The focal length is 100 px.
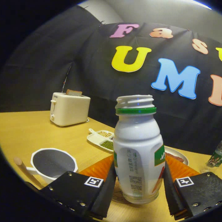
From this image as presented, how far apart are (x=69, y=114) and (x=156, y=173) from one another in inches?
20.32

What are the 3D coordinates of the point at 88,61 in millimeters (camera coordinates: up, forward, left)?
(581, 941, 276)

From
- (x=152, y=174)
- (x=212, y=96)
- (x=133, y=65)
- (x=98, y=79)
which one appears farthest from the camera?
(x=98, y=79)

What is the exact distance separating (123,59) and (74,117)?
646mm

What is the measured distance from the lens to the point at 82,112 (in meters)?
0.617

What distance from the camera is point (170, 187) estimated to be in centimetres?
5.3

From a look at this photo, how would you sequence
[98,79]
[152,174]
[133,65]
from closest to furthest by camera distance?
[152,174] < [133,65] < [98,79]

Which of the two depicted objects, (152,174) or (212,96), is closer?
(152,174)

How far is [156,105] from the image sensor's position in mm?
643

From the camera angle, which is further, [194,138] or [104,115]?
[104,115]

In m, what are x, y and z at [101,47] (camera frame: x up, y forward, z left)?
(0.767, 0.887, 0.173)

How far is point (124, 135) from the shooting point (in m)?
0.090

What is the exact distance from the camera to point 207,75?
1.466ft

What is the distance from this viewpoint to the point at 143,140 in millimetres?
83

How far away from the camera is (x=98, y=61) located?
0.884m

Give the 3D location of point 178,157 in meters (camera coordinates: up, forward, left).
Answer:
(-0.200, 0.270, -0.233)

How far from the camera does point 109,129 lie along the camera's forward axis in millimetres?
578

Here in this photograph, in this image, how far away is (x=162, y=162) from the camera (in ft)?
0.283

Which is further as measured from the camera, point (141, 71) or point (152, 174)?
point (141, 71)

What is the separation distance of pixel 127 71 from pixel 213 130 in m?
0.861

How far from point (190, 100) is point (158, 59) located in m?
0.431

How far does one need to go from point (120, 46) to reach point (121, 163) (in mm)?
1034

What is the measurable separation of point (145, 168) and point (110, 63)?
920 mm
